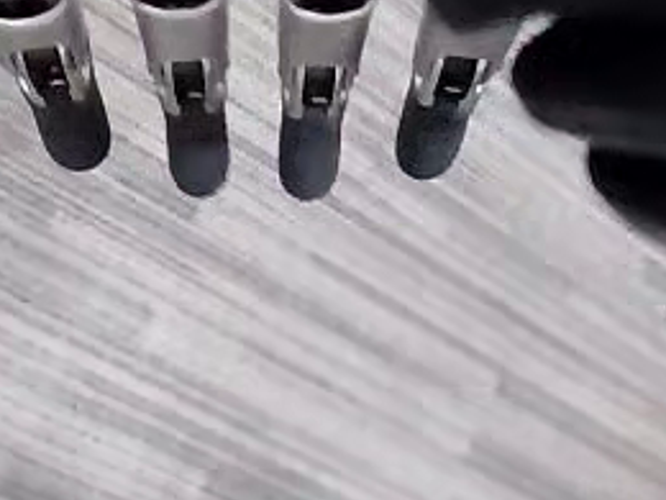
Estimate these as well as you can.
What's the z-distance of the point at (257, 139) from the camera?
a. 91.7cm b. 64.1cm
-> b
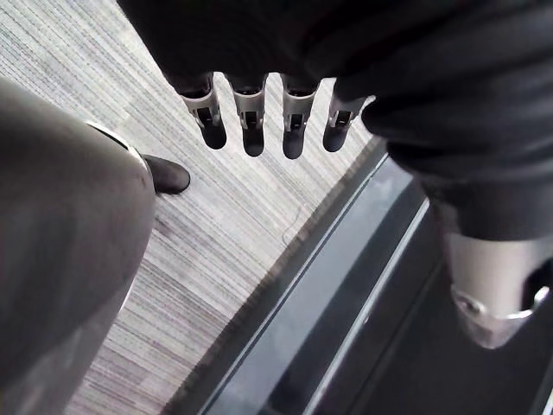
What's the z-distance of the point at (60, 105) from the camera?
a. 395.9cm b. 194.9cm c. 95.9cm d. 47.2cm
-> d
